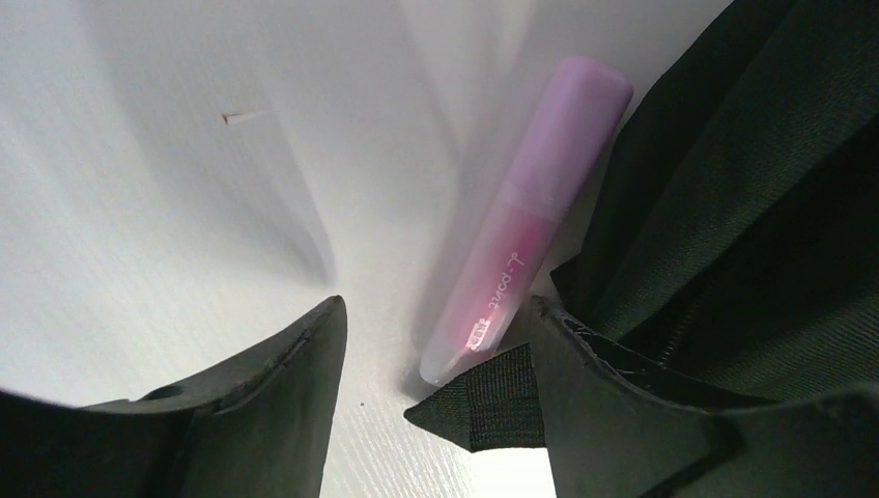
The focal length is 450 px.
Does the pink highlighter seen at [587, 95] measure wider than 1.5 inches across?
No.

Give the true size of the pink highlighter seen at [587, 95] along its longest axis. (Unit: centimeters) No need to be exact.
Probably 11 centimeters.

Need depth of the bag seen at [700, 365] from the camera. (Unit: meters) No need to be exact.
Close to 0.13 meters.

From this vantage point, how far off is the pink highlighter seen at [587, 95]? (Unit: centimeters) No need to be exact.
Roughly 12 centimeters.

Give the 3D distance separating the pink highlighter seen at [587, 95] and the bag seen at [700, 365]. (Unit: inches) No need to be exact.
Around 3 inches, point to point.

